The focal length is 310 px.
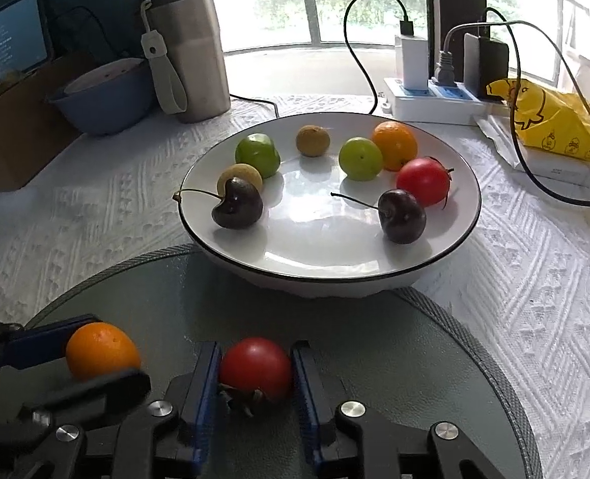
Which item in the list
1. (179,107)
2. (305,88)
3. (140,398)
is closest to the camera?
(140,398)

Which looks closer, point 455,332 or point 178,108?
point 455,332

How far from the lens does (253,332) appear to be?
139 mm

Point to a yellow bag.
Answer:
[553, 123]

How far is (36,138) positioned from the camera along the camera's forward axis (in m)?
0.306

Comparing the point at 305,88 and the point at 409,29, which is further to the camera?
the point at 305,88

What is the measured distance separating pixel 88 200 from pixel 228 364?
233 millimetres

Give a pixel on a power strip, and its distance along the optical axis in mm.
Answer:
[436, 98], 265 mm

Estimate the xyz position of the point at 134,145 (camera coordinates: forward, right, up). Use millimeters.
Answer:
(315, -180, 112)

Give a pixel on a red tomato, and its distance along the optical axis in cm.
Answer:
(256, 366), 10.1 cm

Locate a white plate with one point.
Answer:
(451, 235)

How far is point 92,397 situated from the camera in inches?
3.34

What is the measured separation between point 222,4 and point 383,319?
2020 mm

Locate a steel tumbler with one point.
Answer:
(192, 62)

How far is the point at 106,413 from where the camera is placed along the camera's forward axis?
8.6 cm

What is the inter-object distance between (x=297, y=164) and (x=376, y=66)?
5.200ft

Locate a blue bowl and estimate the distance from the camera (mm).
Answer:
[106, 98], 302 mm

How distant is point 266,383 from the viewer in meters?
0.100

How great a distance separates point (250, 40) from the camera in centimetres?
162.7

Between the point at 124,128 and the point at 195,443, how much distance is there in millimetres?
411

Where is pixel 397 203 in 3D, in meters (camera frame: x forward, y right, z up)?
(0.149, 0.051, 0.018)

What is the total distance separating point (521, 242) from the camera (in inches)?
6.38

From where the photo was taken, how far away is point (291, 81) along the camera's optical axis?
1679mm
